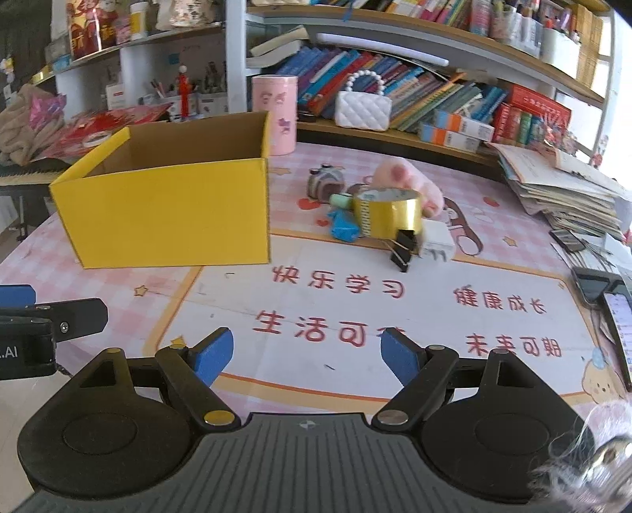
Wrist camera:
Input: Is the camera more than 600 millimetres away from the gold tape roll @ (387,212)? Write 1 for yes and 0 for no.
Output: 0
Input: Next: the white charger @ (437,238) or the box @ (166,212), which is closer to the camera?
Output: The box.
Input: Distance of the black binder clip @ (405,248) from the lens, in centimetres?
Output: 29.8 centimetres.
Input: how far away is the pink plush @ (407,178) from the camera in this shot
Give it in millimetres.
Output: 356 millimetres.
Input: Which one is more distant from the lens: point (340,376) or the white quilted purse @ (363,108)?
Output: The white quilted purse @ (363,108).
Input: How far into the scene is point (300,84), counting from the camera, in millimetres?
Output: 624 millimetres.
